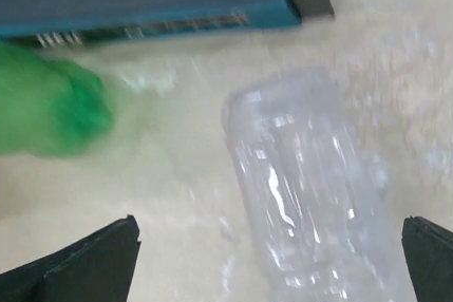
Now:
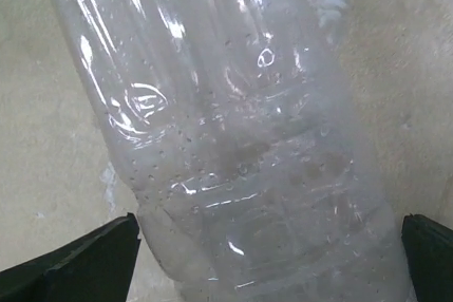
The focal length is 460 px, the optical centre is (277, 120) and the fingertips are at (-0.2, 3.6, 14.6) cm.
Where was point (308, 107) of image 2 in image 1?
[365, 238]
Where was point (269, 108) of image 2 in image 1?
[339, 238]
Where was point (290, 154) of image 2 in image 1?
[356, 265]
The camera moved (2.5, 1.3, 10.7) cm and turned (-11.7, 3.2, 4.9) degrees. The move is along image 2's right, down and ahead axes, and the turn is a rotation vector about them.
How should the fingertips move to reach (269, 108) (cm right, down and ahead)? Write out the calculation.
Match in image 1: (339, 238)
Lens distortion: small
With the camera's turn undone = (339, 238) rotated by (11.7, -3.2, -4.9) degrees = (317, 137)
Shift in x = 317 - 269 = 48 px
Pixels from centre = 317 - 277 = 40 px
Depth = (focal length * move right - pixels from centre * move ahead) / shift = (460 * 2.5 - 40 * 10.7) / 48 = (1150 - 428) / 48 = 722 / 48 = 15.0 cm
Right of the camera = (x - centre x) * depth / focal length = (269 - 277) * 15.0 / 460 = -0.3 cm
Down from the camera = (y - centre y) * depth / focal length = (108 - 120) * 15.0 / 460 = -0.4 cm
From the fingertips = (right, down, depth) - fingertips = (-0.3, -0.4, 15.0) - (-0.2, 3.6, 14.6) = (-0.1, -4.0, 0.4) cm
Between the fingers? no
